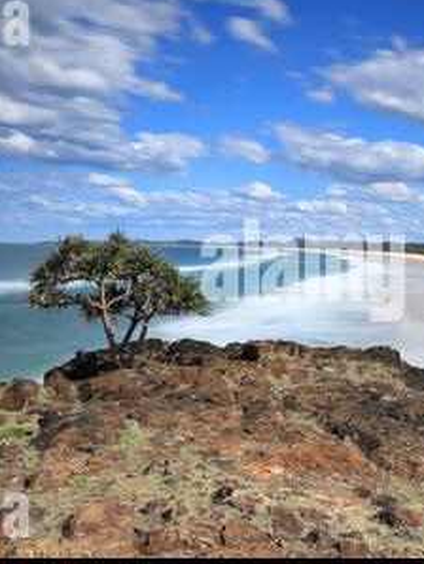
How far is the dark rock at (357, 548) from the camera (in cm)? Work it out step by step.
Endpoints: (339, 551), (371, 552)
True size ≈ 37.8 cm
Apparent size = √((371 - 339)² + (552 - 551)²) = 32 px
Focal length ≈ 720 px
Distance from the camera = focal length × true size / apparent size = 720 × 37.8 / 32 = 850.5 cm
